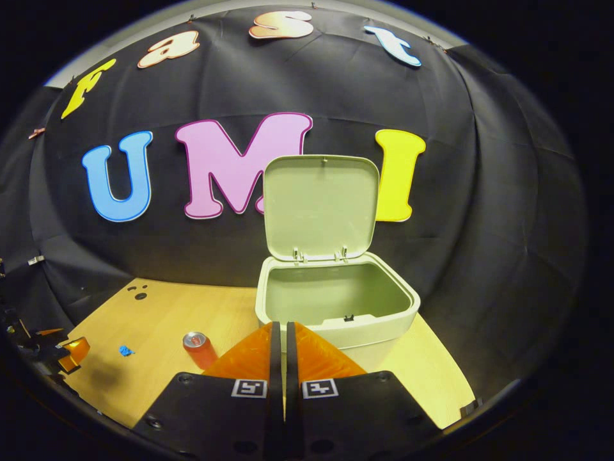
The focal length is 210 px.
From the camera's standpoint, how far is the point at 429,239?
63.0 centimetres

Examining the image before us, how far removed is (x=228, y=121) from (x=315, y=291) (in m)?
0.495

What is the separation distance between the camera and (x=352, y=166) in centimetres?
31.5

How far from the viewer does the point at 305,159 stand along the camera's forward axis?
0.991 feet

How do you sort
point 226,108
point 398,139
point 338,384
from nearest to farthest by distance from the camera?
point 338,384
point 226,108
point 398,139

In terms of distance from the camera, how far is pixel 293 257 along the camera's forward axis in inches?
14.11

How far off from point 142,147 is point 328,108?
0.515m

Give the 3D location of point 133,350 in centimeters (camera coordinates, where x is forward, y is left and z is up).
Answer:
(30.7, 46.4, -37.7)

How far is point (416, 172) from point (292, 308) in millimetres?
525

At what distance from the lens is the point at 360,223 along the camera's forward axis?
1.169 feet

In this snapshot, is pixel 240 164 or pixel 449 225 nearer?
pixel 240 164

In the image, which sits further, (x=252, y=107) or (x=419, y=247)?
(x=419, y=247)

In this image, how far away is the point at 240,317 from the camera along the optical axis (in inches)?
21.83

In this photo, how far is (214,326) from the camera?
0.495 meters

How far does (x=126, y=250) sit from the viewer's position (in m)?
0.545

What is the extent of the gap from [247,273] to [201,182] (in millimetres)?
369

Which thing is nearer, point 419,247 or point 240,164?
point 240,164

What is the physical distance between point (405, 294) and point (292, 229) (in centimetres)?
21.3

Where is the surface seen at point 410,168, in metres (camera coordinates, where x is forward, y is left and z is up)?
(0.507, -0.298, 0.198)

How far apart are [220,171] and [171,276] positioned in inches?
20.40

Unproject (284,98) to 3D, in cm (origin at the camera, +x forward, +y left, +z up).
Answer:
(40.7, 4.3, 37.2)

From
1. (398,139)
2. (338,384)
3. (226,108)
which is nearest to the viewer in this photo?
(338,384)

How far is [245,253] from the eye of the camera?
0.607 meters
